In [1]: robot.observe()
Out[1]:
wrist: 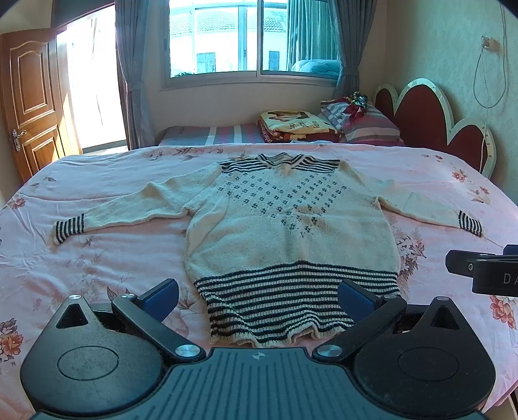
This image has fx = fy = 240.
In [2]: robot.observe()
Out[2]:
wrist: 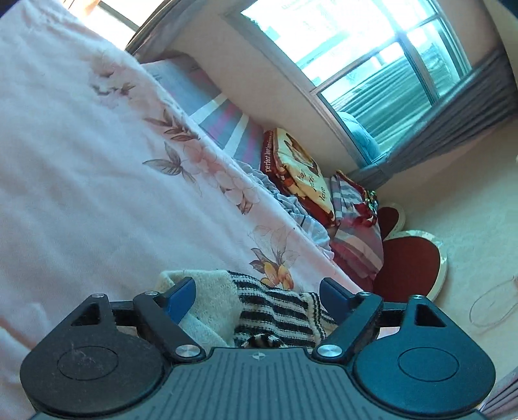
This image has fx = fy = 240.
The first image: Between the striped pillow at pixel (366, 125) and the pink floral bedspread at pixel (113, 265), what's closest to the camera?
The pink floral bedspread.
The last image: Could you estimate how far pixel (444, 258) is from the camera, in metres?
Approximately 1.26m.
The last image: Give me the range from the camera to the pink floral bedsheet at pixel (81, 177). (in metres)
Approximately 0.12m.
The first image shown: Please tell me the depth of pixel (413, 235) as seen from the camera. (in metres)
Approximately 0.42m.
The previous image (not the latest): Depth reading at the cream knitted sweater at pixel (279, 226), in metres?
Approximately 0.43m.
